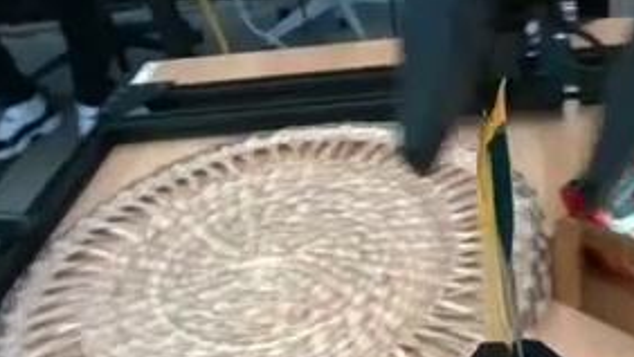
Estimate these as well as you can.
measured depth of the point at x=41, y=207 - 24 inches
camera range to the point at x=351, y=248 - 20 inches
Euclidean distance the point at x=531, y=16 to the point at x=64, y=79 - 110 inches
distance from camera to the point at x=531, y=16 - 24 inches
